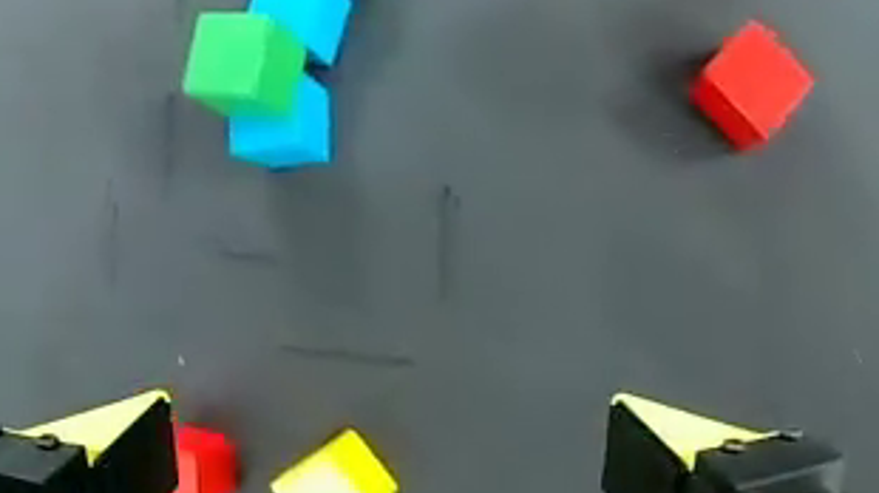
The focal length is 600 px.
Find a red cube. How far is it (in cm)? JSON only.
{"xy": [752, 86], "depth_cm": 16.8}
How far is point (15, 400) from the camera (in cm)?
27.8
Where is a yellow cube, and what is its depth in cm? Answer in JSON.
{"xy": [338, 485], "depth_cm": 19.4}
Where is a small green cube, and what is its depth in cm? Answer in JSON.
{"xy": [242, 66], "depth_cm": 18.8}
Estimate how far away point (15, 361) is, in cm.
28.0
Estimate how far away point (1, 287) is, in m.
0.29
